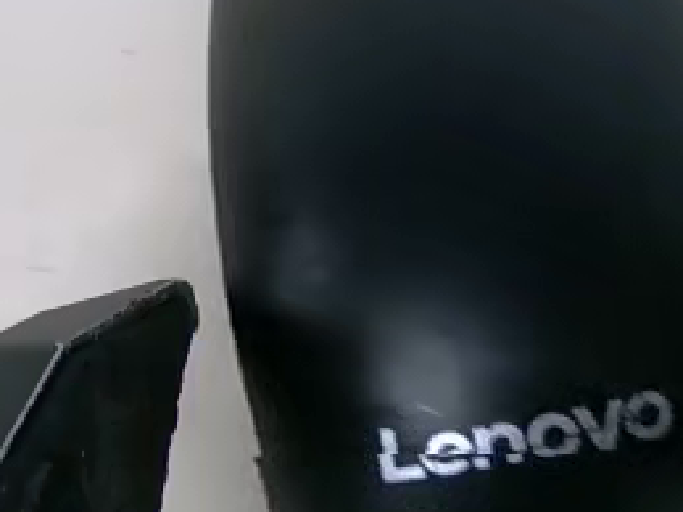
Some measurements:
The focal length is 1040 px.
Input: what depth is the spot at pixel 671,157 at
Measure in centimeters.
Output: 9.7
Input: What's the depth of the spot at pixel 130,486 in this frame? Measure in centimeters.
Output: 8.7
Input: What's the range from the camera to the spot at pixel 112,471? Measure in centimeters.
Output: 8.2
Input: What distance is the spot at pixel 523,294 from the camera at? Measure in centimeters.
Output: 9.1
Input: How far away from the viewer does the spot at pixel 441,262 sit? Measure in centimeters.
Output: 9.3
Input: Which object lies further away from the lens, the spot at pixel 238,54 or the spot at pixel 483,357?
Output: spot at pixel 238,54
